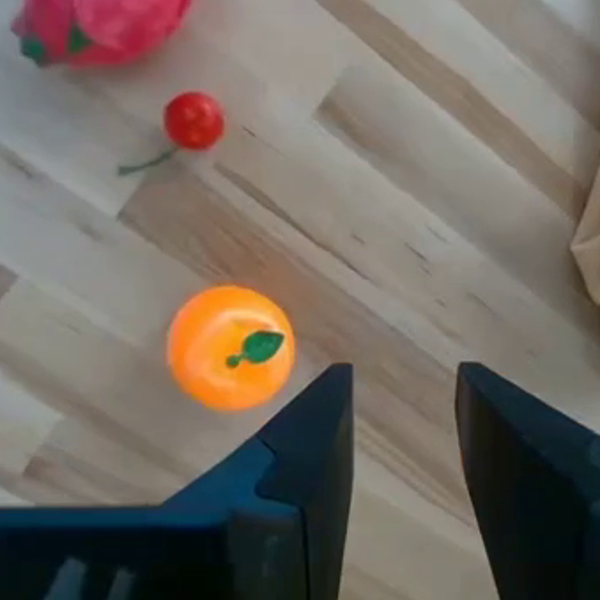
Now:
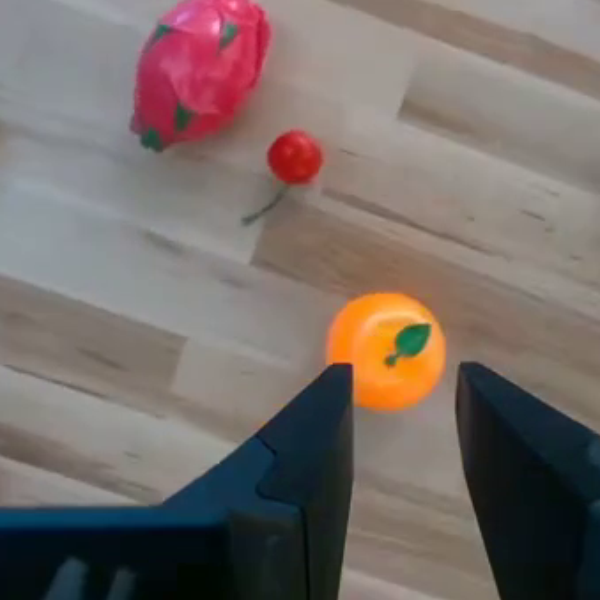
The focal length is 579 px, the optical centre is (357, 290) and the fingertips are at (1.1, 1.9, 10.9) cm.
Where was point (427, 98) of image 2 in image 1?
[348, 106]
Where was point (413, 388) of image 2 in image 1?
[247, 394]
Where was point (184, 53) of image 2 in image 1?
out of view
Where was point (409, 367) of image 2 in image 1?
[249, 372]
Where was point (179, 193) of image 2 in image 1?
[54, 118]
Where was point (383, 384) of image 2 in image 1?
[217, 383]
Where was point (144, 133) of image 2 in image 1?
[27, 40]
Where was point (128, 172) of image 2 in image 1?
[1, 76]
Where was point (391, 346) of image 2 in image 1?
[237, 347]
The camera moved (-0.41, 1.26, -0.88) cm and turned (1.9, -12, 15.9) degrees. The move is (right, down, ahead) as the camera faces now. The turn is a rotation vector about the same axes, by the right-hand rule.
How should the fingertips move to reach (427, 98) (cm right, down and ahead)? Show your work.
In image 1: (348, 106)
Lens distortion: small
With the camera's turn undone = (348, 106) rotated by (-1.9, 12, -15.9) degrees = (421, 118)
Disparity in y = 118 - 98 = 20 px
Pixels from centre = 118 - 290 = -172 px
Depth = (focal length * move down - pixels from centre * move ahead) / disparity = (579 * 1.26 - (-172) * (-0.88)) / 20 = (729.54 - 151.36) / 20 = 578.18 / 20 = 28.9 cm
Right of the camera = (x - centre x) * depth / focal length = (427 - 357) * 28.9 / 579 = 3.5 cm
Down from the camera = (y - centre y) * depth / focal length = (98 - 290) * 28.9 / 579 = -9.6 cm
Offset = (right, down, depth) - fingertips = (3.5, -9.6, 28.9) - (1.1, 1.9, 10.9) = (2.4, -11.5, 18.0) cm
Between the fingers? no
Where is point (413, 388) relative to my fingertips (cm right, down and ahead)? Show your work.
In image 1: (247, 394)
Lens distortion: small
With the camera's turn undone = (247, 394) rotated by (-1.9, 12, -15.9) degrees = (403, 422)
Disparity in y = 422 - 388 = 34 px
Pixels from centre = 422 - 290 = 132 px
Depth = (focal length * move down - pixels from centre * move ahead) / disparity = (579 * 1.26 - 132 * (-0.88)) / 34 = (729.54 - (-116.16)) / 34 = 845.7 / 34 = 24.9 cm
Right of the camera = (x - centre x) * depth / focal length = (413 - 357) * 24.9 / 579 = 2.4 cm
Down from the camera = (y - centre y) * depth / focal length = (388 - 290) * 24.9 / 579 = 4.2 cm
Offset = (right, down, depth) - fingertips = (2.4, 4.2, 24.9) - (1.1, 1.9, 10.9) = (1.3, 2.3, 14.0) cm
Between the fingers? no
